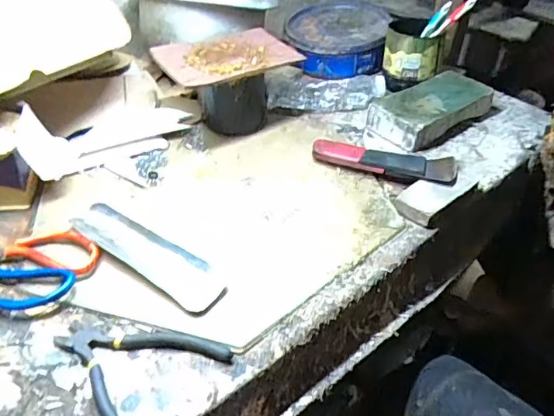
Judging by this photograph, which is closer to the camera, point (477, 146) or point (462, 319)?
point (477, 146)

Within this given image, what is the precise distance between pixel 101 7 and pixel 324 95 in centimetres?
41.6

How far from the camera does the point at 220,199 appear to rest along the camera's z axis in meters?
0.589

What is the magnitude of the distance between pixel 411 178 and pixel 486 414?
268 mm

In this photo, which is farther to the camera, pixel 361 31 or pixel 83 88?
pixel 361 31

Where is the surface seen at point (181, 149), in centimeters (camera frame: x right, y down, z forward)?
(-12.9, -8.0, 67.3)

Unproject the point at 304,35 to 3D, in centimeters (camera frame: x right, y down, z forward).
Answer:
(4.8, -29.9, 85.6)

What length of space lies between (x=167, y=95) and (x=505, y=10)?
0.733m

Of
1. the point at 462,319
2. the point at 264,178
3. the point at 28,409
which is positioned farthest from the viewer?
the point at 462,319

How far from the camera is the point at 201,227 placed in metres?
0.553

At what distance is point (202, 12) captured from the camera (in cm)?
72.8

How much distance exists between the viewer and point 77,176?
622 mm

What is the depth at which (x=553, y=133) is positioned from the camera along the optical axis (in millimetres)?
635

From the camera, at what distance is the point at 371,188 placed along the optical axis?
606 mm

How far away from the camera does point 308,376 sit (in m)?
0.465

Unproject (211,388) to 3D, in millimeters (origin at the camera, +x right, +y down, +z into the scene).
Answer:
(-54, 148, 406)

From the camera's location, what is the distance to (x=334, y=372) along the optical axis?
1.537ft

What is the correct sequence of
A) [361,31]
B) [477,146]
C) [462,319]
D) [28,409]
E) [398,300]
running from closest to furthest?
[28,409] → [398,300] → [477,146] → [462,319] → [361,31]

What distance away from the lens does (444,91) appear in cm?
72.7

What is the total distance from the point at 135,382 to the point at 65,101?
16.83 inches

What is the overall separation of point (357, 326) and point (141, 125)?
0.411 metres

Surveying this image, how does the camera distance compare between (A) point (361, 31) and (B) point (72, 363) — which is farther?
(A) point (361, 31)

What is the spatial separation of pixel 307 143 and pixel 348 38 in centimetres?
27.0
